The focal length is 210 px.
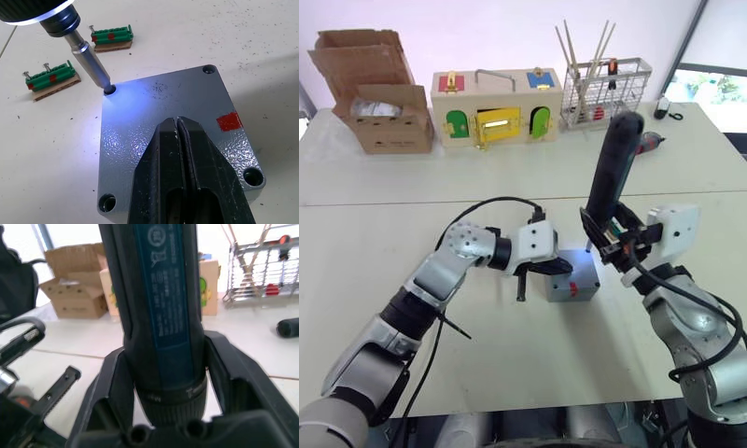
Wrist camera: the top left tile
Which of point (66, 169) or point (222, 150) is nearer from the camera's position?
point (222, 150)

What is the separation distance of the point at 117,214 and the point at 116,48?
195 mm

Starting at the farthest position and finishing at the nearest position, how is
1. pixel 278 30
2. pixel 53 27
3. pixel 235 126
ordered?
pixel 278 30 > pixel 235 126 > pixel 53 27

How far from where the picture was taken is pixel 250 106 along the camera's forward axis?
0.554 ft

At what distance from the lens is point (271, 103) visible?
16.8cm

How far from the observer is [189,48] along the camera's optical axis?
0.735 ft

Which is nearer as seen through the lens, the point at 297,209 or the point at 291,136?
the point at 297,209

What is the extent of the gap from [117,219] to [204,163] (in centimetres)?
4.8

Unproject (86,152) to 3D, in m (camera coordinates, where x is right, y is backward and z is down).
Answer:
(-0.051, -0.171, 0.033)

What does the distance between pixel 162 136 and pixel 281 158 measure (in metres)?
0.108

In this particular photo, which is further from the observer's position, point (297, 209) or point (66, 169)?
point (66, 169)

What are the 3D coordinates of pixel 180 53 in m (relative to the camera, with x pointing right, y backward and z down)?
(0.033, -0.222, -0.063)

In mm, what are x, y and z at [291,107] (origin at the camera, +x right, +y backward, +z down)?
(113, -162, -3)

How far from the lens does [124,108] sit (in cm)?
11.8

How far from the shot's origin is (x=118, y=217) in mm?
87

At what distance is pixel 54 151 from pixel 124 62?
11.2 cm

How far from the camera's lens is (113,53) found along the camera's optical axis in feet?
0.785

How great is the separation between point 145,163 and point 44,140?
0.145 m

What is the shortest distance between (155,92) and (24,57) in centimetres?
22.4

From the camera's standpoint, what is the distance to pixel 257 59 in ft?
0.652

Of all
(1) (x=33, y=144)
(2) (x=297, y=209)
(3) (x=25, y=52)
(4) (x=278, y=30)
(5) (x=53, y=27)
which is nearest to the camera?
(5) (x=53, y=27)

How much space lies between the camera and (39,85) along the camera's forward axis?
211 mm

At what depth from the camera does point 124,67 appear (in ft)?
0.728
